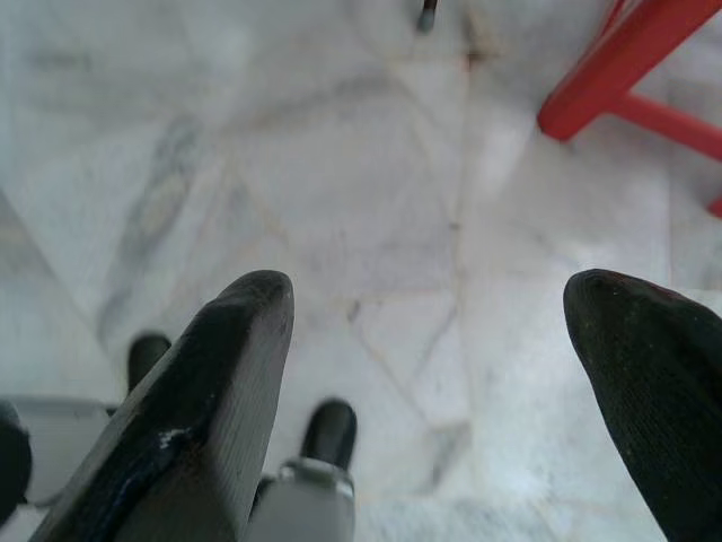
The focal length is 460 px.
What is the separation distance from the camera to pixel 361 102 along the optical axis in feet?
2.466

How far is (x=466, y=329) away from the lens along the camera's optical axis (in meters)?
0.679

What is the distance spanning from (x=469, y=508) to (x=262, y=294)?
67.9 cm

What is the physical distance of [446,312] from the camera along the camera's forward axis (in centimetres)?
68.2

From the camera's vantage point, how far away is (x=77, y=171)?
750mm

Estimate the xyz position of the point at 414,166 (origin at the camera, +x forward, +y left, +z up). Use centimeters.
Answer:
(72.5, -9.2, 15.5)

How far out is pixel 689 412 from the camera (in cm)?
6.4

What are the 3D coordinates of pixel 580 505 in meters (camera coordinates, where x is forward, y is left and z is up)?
(0.642, -0.317, -0.339)

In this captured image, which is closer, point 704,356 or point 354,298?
point 704,356

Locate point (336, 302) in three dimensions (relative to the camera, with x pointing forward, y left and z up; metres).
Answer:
(0.684, 0.030, -0.055)

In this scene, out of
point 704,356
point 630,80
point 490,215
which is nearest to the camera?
point 704,356

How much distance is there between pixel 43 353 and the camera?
2.266 feet

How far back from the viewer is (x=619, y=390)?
0.081 meters

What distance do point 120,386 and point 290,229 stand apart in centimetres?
34.0

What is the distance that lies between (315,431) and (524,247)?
1.355 feet

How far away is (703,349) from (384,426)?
2.068ft

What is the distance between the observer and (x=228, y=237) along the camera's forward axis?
70.5 cm

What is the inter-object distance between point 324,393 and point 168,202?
0.381 metres

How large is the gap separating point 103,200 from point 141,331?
0.728ft

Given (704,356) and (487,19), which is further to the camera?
(487,19)

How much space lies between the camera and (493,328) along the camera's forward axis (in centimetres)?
68.0

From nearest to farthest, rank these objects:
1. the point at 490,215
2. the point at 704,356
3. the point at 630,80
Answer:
the point at 704,356 → the point at 630,80 → the point at 490,215
